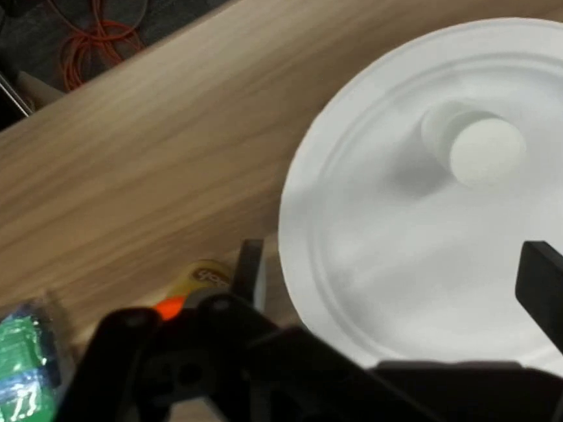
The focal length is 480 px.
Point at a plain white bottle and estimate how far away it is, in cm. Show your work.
Pixel: (470, 144)
Endpoints: (445, 168), (496, 114)
Size in pixels = sqrt((496 - 445)^2 + (168 - 114)^2) = 74 px
True size ≈ 3.0 cm
Distance from the camera = focal length * true size / size in pixels = 480 * 3.0 / 74 = 19.5 cm
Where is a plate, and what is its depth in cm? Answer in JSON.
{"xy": [438, 279], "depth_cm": 28.2}
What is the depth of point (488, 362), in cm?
29.6
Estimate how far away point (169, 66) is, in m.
0.239
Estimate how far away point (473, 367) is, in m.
0.096
